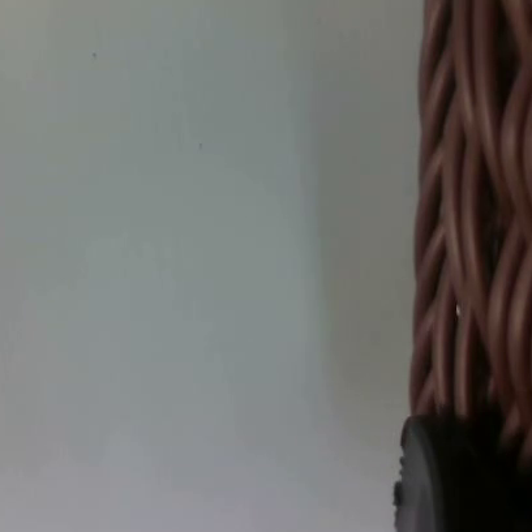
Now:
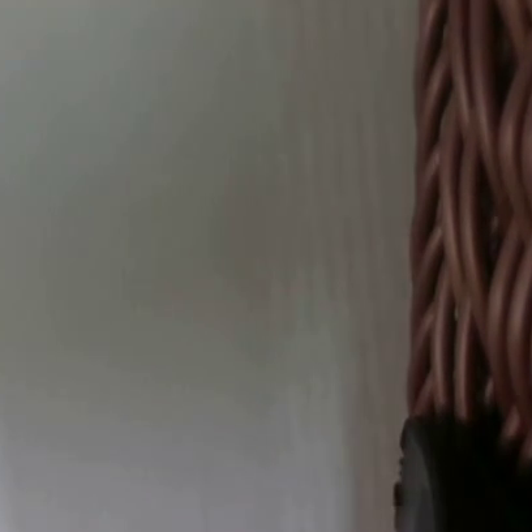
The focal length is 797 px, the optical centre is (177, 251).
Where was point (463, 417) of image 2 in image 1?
on the gripper
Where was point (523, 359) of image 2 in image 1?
on the gripper
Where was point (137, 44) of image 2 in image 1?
out of view
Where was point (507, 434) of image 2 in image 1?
on the gripper
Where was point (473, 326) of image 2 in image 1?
on the gripper
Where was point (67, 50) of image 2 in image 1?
out of view
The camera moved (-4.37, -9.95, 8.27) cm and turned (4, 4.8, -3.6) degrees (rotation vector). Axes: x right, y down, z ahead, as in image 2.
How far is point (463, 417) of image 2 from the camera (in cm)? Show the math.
Match in image 1: it moves with the camera, so can't triangulate
Estimated depth ≈ 11.7 cm
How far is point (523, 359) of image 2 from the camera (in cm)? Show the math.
Match in image 1: it moves with the camera, so can't triangulate
Estimated depth ≈ 10.1 cm
